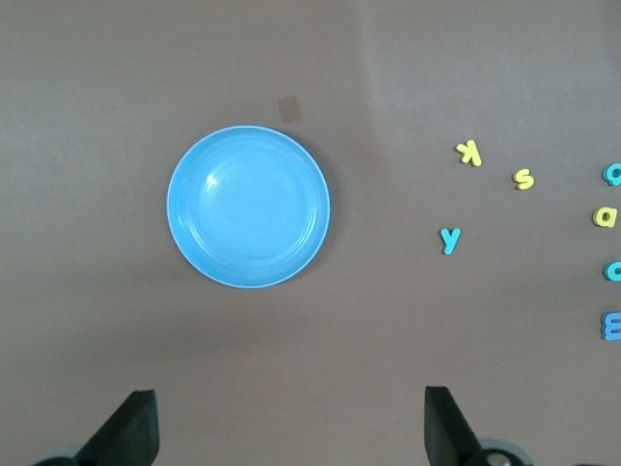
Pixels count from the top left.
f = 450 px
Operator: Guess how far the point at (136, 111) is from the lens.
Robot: Approximately 56.2 centimeters.
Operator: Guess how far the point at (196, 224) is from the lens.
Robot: Approximately 57.0 centimeters.
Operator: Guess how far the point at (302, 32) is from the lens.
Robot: Approximately 54.2 centimeters.
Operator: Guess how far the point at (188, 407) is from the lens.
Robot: Approximately 61.2 centimeters.
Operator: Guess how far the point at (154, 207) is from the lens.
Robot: Approximately 57.7 centimeters.
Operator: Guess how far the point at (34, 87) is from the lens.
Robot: Approximately 56.2 centimeters.
